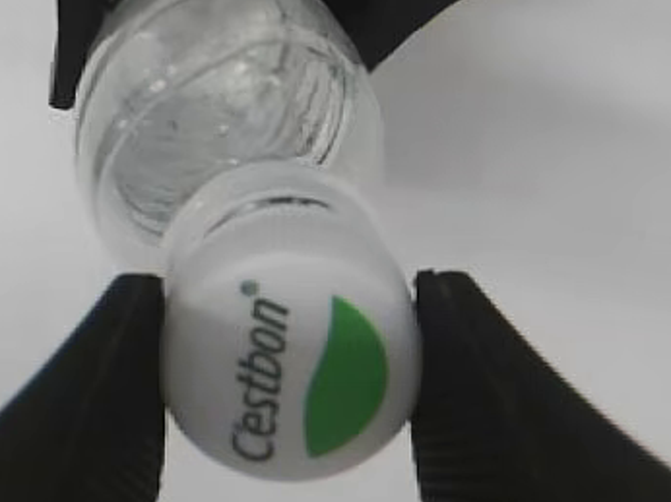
Q1. Tell me the distance between the camera and the cap at pixel <291, 382>.
A1. approximately 10.9 centimetres

Q2. Tell me the distance between the camera and the spot at <88, 6>.
A2. approximately 16.6 centimetres

Q3. Tell me the distance between the camera and the spot at <652, 57>.
A3. approximately 29.6 centimetres

Q4. Tell me the distance between the camera and the spot at <282, 249>.
A4. approximately 10.7 centimetres

Q5. Tell me the distance between the camera and the spot at <652, 258>.
A5. approximately 32.5 centimetres

Q6. Tell me the distance between the camera and the spot at <450, 338>.
A6. approximately 10.2 centimetres

Q7. If you measured from the camera, would the spot at <445, 435> or the spot at <80, 313> be closer?
A7. the spot at <445, 435>

